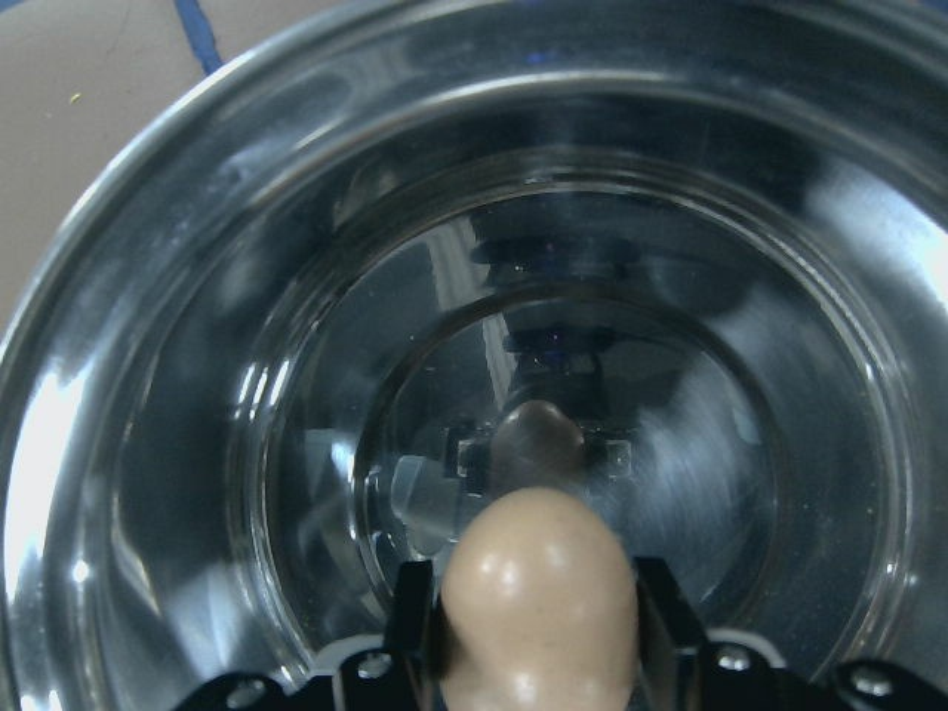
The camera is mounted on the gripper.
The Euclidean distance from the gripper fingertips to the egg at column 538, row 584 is 31 mm.
